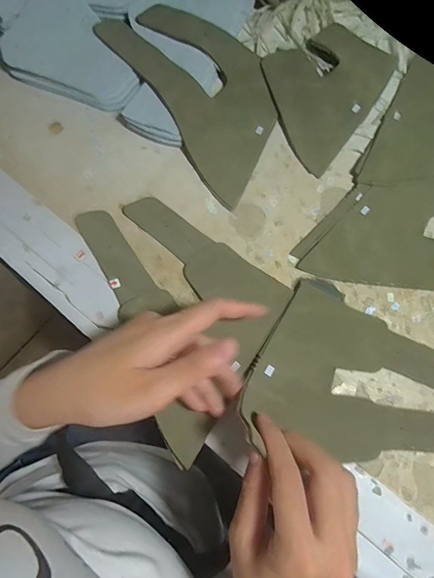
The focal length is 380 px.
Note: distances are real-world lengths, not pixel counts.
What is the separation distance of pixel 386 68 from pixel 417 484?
1.209ft

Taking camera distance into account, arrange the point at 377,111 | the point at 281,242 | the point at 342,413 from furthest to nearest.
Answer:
the point at 377,111
the point at 281,242
the point at 342,413

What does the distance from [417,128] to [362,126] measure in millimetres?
51

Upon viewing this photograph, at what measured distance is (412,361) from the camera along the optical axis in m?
0.30

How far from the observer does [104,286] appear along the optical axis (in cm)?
30.9

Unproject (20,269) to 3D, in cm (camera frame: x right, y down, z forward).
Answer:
(-16.2, -1.6, 31.4)

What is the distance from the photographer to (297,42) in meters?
0.38

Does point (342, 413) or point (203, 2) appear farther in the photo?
point (203, 2)

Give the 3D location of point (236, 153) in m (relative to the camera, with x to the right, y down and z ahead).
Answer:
(0.018, -0.123, 0.344)

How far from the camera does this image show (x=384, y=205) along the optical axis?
332 millimetres

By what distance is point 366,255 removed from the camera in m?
0.32

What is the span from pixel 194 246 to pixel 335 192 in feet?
0.45

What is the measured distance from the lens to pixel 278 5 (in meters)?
0.38

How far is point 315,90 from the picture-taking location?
1.192ft

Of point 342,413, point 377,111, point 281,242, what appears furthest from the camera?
point 377,111

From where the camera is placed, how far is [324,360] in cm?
29.7

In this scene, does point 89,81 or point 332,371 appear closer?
point 332,371

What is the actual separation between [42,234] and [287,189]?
216 mm

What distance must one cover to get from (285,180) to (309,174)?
23 mm

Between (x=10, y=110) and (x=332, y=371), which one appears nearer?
(x=332, y=371)

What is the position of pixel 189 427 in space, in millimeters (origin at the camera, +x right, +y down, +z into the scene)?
(-20, 102, 279)

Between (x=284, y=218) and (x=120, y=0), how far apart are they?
0.27 metres

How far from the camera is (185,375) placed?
0.22 m
